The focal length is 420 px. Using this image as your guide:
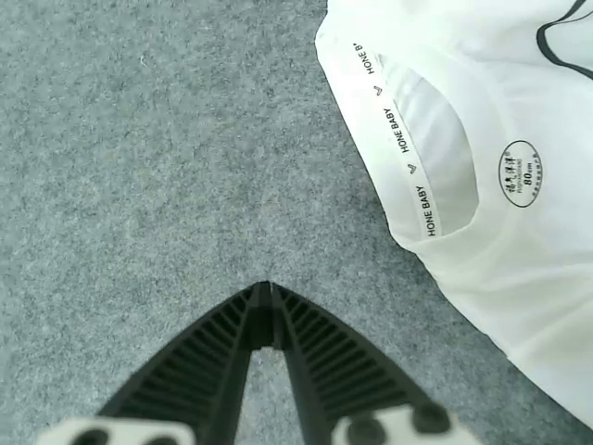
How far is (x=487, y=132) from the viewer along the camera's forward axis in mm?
215

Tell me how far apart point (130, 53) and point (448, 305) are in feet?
0.860

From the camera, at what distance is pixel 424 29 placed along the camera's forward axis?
23.1 centimetres

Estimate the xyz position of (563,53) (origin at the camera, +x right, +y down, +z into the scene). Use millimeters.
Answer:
(136, -86, 212)

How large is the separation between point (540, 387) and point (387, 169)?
0.416ft

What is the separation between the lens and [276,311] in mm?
122

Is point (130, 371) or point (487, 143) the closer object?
point (487, 143)

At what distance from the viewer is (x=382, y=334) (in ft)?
0.713

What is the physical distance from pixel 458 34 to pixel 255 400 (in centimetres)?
22.6

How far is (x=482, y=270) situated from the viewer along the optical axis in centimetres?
20.6

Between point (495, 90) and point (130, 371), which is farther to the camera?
point (130, 371)

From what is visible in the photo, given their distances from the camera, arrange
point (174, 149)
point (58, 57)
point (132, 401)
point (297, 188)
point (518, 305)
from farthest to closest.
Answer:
point (58, 57) → point (174, 149) → point (297, 188) → point (518, 305) → point (132, 401)

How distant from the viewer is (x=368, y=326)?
22.0 centimetres

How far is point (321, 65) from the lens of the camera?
25.0 centimetres

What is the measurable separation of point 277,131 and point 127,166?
0.346 feet

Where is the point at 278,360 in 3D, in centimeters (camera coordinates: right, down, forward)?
(-0.9, 7.5, 23.0)

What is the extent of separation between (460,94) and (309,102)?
84 mm

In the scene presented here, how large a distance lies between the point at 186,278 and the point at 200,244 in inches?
0.88

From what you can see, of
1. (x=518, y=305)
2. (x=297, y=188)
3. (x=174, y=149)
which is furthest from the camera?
(x=174, y=149)

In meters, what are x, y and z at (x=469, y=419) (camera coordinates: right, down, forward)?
(0.083, 0.094, 0.201)

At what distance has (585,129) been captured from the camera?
0.204 metres

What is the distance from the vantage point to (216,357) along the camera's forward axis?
0.323ft

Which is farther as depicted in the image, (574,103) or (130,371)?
(130,371)
